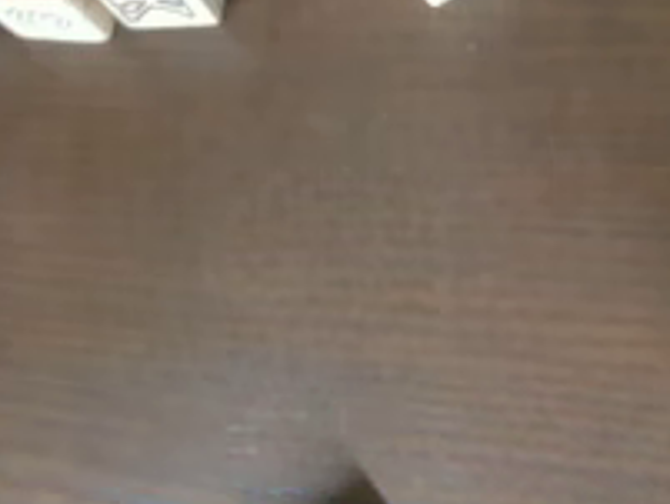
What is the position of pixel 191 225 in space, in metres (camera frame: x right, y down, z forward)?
(-0.038, -0.007, 0.296)

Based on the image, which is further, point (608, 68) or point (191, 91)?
point (191, 91)

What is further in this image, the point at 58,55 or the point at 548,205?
the point at 58,55

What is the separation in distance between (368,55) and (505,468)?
0.115m

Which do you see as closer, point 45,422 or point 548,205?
point 548,205

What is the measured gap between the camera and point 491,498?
259 mm

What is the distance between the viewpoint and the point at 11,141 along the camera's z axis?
0.316m

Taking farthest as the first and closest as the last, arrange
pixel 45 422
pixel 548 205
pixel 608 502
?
pixel 45 422 → pixel 548 205 → pixel 608 502

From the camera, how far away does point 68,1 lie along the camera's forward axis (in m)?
0.292

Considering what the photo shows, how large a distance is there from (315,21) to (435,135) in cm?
4.8

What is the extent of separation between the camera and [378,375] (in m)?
0.273

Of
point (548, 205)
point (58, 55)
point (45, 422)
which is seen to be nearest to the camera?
point (548, 205)

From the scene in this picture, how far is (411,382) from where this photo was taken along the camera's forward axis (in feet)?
0.888

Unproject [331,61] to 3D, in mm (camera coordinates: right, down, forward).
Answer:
(0, -51, 297)

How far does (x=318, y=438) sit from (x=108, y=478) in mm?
58

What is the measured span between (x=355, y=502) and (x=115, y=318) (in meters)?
0.082

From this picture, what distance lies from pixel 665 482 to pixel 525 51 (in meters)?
0.116

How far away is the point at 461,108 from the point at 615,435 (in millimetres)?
93

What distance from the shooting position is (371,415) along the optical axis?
27.1cm

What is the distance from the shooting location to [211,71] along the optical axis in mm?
305

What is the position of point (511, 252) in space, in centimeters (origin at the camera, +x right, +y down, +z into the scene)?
(4.5, 0.0, 27.2)

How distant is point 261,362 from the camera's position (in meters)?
0.282

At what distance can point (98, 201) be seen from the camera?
0.999ft
